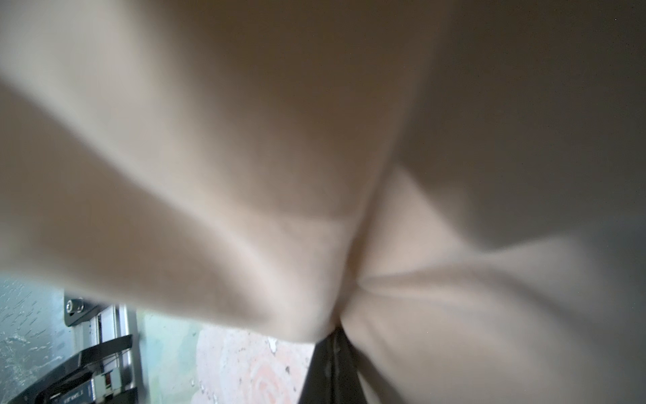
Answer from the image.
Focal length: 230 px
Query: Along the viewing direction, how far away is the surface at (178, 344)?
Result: About 14.2 centimetres.
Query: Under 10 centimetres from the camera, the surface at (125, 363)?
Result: No.
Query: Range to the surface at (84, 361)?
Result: About 14.3 centimetres.
